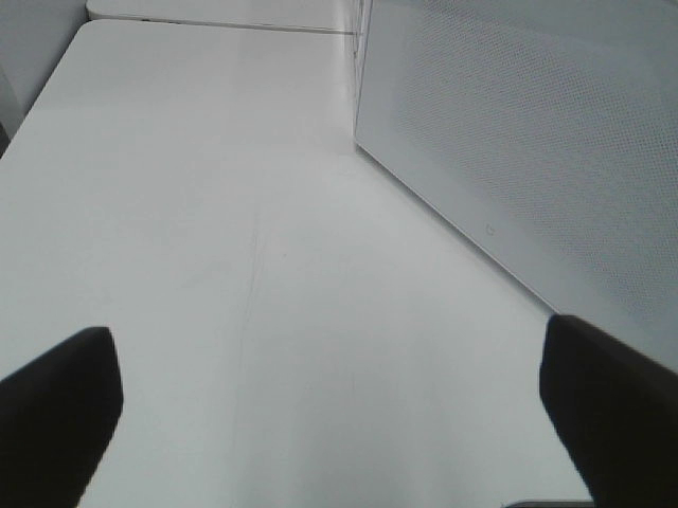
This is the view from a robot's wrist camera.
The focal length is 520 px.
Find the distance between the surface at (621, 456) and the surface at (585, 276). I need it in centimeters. Somewhere around 32.0 cm.
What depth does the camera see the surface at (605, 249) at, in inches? About 14.2 in from the camera.
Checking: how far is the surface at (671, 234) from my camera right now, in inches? That's 12.6 in.
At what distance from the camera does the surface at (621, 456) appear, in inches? 3.7 in.
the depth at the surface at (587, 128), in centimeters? About 33.5 cm from the camera.
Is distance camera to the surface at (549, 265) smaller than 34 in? yes
